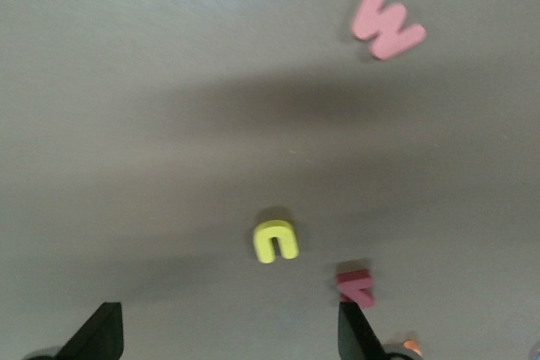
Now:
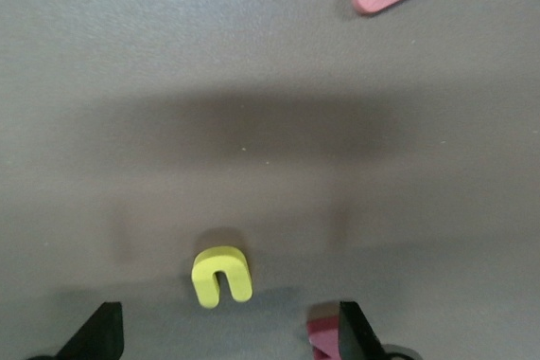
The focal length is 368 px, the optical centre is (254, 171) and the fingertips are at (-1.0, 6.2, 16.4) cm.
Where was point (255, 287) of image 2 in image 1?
[300, 248]
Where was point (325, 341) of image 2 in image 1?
[351, 288]
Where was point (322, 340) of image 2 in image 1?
[348, 288]
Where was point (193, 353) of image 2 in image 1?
[250, 298]
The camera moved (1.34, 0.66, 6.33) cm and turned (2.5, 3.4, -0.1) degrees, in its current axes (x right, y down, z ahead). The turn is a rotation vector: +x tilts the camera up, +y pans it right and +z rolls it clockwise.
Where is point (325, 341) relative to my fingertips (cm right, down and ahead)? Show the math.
In image 1: (351, 288)
Lens distortion: small
With the camera's turn undone = (351, 288) rotated by (-2.5, -3.4, 0.1) degrees = (329, 304)
Parallax in y = 304 − 341 = -37 px
Pixels from centre = 304 − 171 = 133 px
Depth = (focal length × move down − pixels from centre × move ahead) ÷ parallax = (368 × 0.66 − 133 × 6.33) ÷ (-37) = (242.88 − 841.89) ÷ (-37) = -599.01 ÷ (-37) = 16.2 cm
Right of the camera = (x − centre x) × depth ÷ focal length = (325 − 254) × 16.2 ÷ 368 = 3.1 cm
Down from the camera = (y − centre y) × depth ÷ focal length = (341 − 171) × 16.2 ÷ 368 = 7.5 cm
Offset = (right, down, depth) − fingertips = (3.1, 7.5, 16.2) − (-1.0, 6.2, 16.4) = (4.1, 1.3, -0.2) cm
Between the fingers? maybe
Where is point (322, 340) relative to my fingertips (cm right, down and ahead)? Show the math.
In image 1: (348, 288)
Lens distortion: small
With the camera's turn undone = (348, 288) rotated by (-2.5, -3.4, 0.1) degrees = (326, 304)
Parallax in y = 304 − 340 = -36 px
Pixels from centre = 304 − 171 = 133 px
Depth = (focal length × move down − pixels from centre × move ahead) ÷ parallax = (368 × 0.66 − 133 × 6.33) ÷ (-36) = (242.88 − 841.89) ÷ (-36) = -599.01 ÷ (-36) = 16.6 cm
Right of the camera = (x − centre x) × depth ÷ focal length = (322 − 254) × 16.6 ÷ 368 = 3.1 cm
Down from the camera = (y − centre y) × depth ÷ focal length = (340 − 171) × 16.6 ÷ 368 = 7.6 cm
Offset = (right, down, depth) − fingertips = (3.1, 7.6, 16.6) − (-1.0, 6.2, 16.4) = (4.1, 1.4, 0.2) cm
Between the fingers? maybe
